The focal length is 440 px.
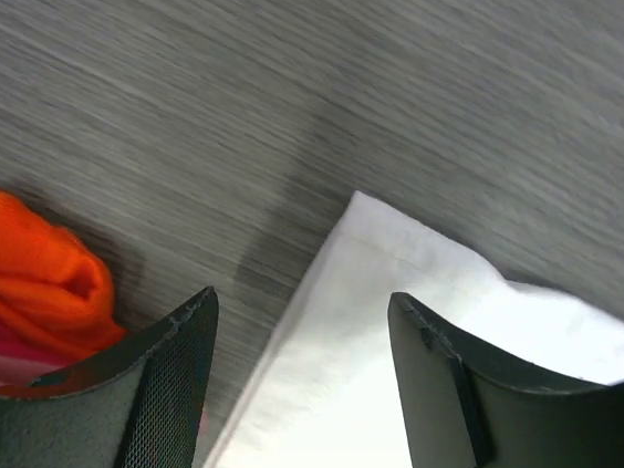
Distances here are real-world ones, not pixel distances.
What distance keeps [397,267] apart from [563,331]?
7.3cm

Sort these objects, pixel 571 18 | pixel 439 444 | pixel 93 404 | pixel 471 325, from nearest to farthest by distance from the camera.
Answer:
1. pixel 93 404
2. pixel 439 444
3. pixel 571 18
4. pixel 471 325

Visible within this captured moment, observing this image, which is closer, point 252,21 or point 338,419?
point 252,21

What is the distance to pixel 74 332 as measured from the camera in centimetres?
15.2

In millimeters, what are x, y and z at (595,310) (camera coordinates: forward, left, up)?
(168, -112, -30)

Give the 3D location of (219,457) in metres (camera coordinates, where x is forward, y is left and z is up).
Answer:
(0.183, 0.040, -0.096)

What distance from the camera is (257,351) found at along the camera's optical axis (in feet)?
0.56

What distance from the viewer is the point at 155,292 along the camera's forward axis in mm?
167

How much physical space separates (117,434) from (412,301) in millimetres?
87

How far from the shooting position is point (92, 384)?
0.227 feet

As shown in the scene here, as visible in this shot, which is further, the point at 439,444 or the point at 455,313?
the point at 455,313

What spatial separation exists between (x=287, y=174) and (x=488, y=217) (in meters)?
0.08

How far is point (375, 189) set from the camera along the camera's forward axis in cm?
15.8

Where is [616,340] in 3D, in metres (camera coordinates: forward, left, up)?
(0.171, -0.123, -0.043)

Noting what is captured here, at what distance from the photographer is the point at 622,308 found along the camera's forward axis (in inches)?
6.61

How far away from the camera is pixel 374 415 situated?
178mm

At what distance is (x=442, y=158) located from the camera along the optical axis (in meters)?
0.15

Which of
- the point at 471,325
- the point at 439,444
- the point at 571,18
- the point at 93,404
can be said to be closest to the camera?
the point at 93,404

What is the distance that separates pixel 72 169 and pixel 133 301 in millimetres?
53

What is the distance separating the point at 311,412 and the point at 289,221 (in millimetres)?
81

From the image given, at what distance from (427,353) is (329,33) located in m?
0.11

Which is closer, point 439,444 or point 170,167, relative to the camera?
point 439,444

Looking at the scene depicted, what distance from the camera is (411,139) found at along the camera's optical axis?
0.15 metres
